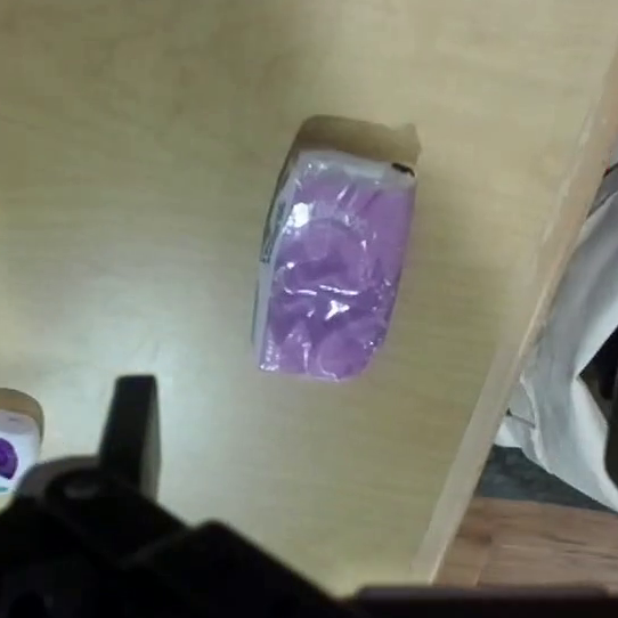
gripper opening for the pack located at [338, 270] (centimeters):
6.5
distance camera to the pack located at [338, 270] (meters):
0.396
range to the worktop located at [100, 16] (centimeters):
36.7
